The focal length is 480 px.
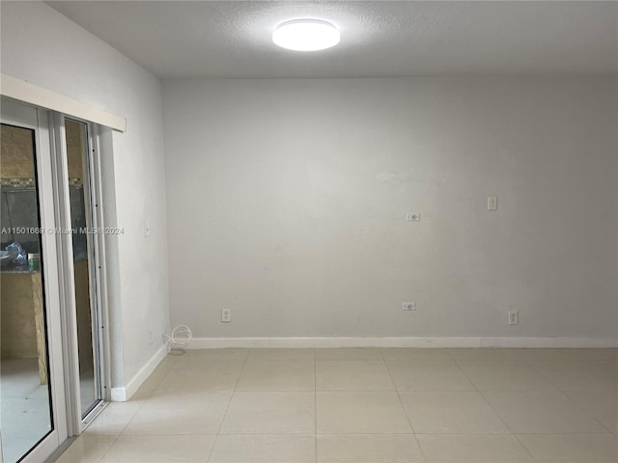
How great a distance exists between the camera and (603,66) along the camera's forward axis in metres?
3.71

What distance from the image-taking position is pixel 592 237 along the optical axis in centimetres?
413

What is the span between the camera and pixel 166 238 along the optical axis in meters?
4.16

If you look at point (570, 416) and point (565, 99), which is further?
point (565, 99)

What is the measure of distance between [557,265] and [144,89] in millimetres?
3671

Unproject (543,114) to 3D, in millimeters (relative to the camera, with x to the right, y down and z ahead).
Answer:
(1955, -980, 4047)

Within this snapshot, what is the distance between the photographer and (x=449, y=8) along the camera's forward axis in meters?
2.46

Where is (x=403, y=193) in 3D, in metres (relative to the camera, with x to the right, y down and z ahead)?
(0.80, -0.32, 4.13)

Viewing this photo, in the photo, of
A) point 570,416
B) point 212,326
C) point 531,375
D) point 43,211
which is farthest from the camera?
point 212,326

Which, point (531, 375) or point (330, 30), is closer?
point (330, 30)

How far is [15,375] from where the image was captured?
2.31 metres

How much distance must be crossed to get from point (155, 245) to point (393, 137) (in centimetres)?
215

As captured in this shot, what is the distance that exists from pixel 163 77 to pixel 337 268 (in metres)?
2.15

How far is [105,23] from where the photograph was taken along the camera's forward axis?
8.63ft

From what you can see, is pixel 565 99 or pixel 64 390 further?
pixel 565 99

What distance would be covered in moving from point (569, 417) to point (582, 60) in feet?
8.13

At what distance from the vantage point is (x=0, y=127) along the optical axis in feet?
7.02

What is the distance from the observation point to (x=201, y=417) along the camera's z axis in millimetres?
2979

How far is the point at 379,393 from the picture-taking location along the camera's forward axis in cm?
331

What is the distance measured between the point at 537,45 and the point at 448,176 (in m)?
1.26

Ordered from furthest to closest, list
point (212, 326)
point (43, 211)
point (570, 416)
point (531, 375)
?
point (212, 326) → point (531, 375) → point (570, 416) → point (43, 211)

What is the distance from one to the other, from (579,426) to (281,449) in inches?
68.2

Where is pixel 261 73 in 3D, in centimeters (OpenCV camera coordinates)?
(-38, -125, 384)
